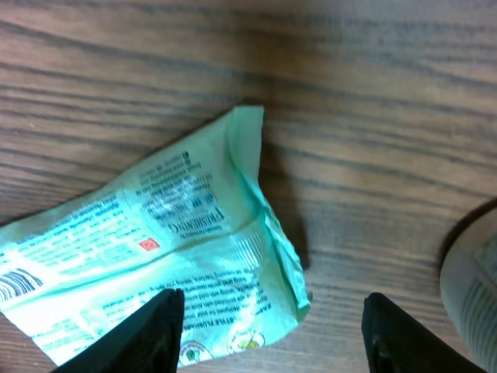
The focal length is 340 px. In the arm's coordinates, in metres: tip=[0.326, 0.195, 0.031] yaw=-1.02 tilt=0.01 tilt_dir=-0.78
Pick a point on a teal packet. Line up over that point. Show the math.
Teal packet: pixel (176, 229)
Going straight down, the gripper lands at: (274, 272)
Gap right in the image ≈ -0.032 m
Gap up in the image ≈ 0.013 m
Image right, in the arm's axes = (cos(yaw), sin(yaw)) = (cos(-1.02), sin(-1.02)) = (0.523, -0.852)
Image up, in the arm's axes = (-sin(yaw), cos(yaw)) = (0.852, 0.523)
Move = gap right × image right + gap up × image up = -0.032 × (0.523, -0.852) + 0.013 × (0.852, 0.523) = (-0.006, 0.034) m
Goal = tip + move = (0.326, 0.195) + (-0.006, 0.034) = (0.320, 0.229) m
Distance to move = √((-0.006)² + 0.034²) = 0.035 m
Already lined up (within 0.02 m)? 0.035 ≥ 0.02, so no
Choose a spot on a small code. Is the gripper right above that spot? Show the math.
Small code: pixel (17, 283)
Going straight down, the gripper lands at: (274, 272)
Gap right in the image ≈ -0.094 m
Gap up in the image ≈ -0.012 m
Image right, in the arm's axes = (cos(yaw), sin(yaw)) = (cos(-1.02), sin(-1.02)) = (0.523, -0.852)
Image up, in the arm's axes = (-sin(yaw), cos(yaw)) = (0.852, 0.523)
Move = gap right × image right + gap up × image up = -0.094 × (0.523, -0.852) + (-0.012) × (0.852, 0.523) = (-0.059, 0.074) m
Goal = tip + move = (0.326, 0.195) + (-0.059, 0.074) = (0.267, 0.269) m
Distance to move = √((-0.059)² + 0.074²) = 0.095 m
Lined up (within 0.02 m)? 0.095 ≥ 0.02, so no
